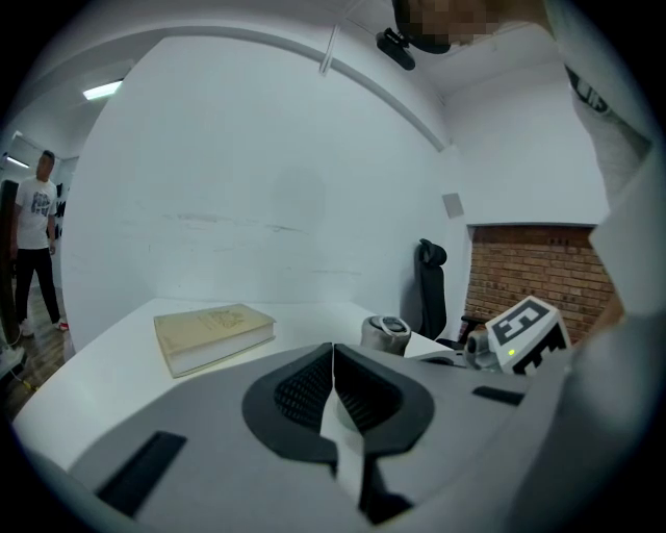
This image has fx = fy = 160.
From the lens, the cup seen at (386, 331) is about 15 cm away.
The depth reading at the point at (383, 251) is 84 cm.
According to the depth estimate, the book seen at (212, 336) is 23 cm from the camera.
